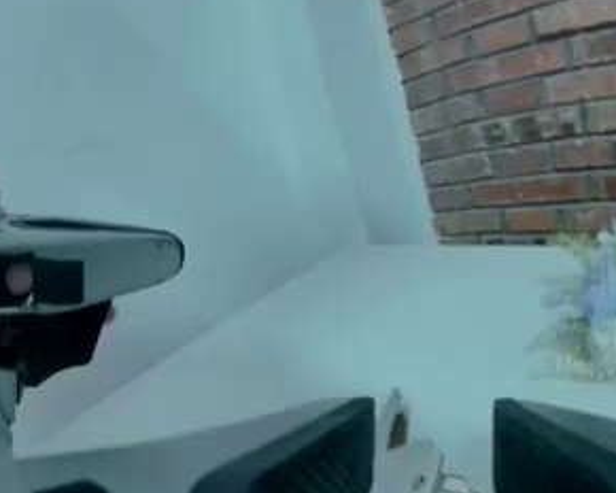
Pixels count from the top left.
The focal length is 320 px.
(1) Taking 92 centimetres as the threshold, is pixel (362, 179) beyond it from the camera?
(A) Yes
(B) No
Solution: (B)
